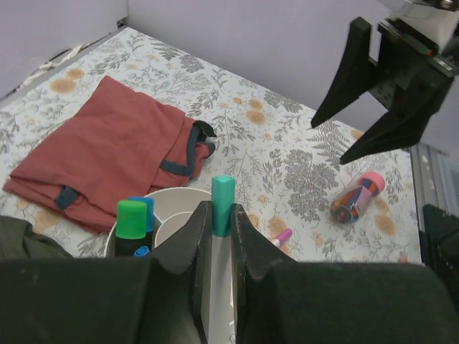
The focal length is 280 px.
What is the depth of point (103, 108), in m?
0.427
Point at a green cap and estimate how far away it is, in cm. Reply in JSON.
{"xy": [131, 214], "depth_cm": 25.3}
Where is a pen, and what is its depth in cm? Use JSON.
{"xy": [281, 239], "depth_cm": 40.0}
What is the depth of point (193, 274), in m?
0.064
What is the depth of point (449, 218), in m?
0.515
